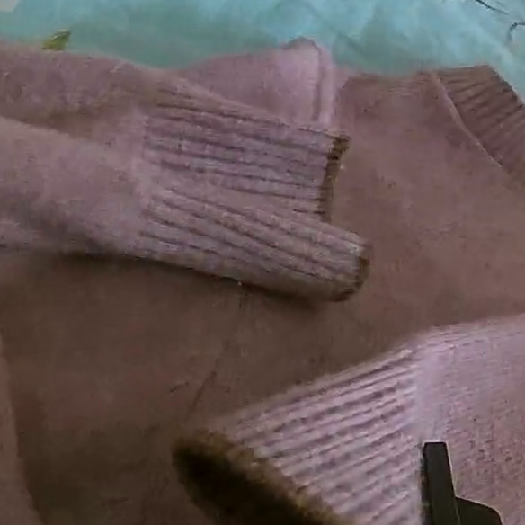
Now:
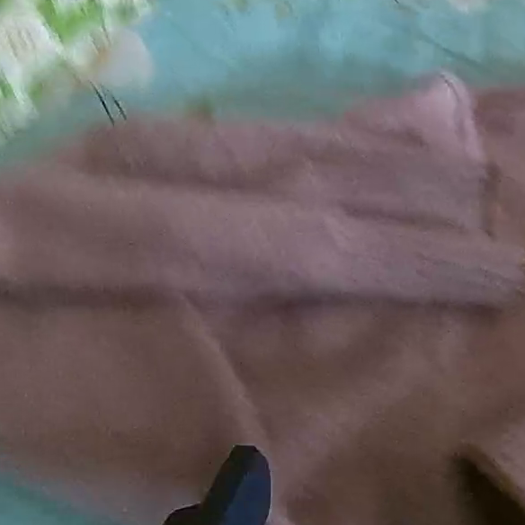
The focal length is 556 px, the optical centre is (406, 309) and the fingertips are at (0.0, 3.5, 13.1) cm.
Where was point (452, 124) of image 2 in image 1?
[310, 93]
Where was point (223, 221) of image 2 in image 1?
[24, 155]
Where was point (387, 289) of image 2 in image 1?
[187, 258]
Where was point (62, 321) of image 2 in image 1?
out of view
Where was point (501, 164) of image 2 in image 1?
[358, 147]
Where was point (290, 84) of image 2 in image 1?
[156, 30]
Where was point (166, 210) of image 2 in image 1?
out of view
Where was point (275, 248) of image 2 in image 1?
[69, 191]
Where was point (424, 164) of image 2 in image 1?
[266, 127]
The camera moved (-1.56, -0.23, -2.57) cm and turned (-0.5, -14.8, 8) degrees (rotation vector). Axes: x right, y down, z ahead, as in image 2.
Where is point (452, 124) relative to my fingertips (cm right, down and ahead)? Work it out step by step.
In image 1: (310, 93)
Lens distortion: too large to triangulate
Depth by eye ≈ 23.7 cm
Right of the camera ≈ 2.1 cm
Down from the camera ≈ -8.2 cm
From the fingertips = (right, down, depth) - fingertips = (2.1, -8.2, 23.7) - (0.0, 3.5, 13.1) = (2.1, -11.7, 10.6) cm
Between the fingers? no
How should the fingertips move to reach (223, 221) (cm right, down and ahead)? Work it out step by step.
In image 1: (24, 155)
Lens distortion: too large to triangulate
Depth by eye ≈ 17.2 cm
Right of the camera ≈ -5.9 cm
Down from the camera ≈ -2.9 cm
From the fingertips = (right, down, depth) - fingertips = (-5.9, -2.9, 17.2) - (0.0, 3.5, 13.1) = (-5.9, -6.4, 4.1) cm
Between the fingers? no
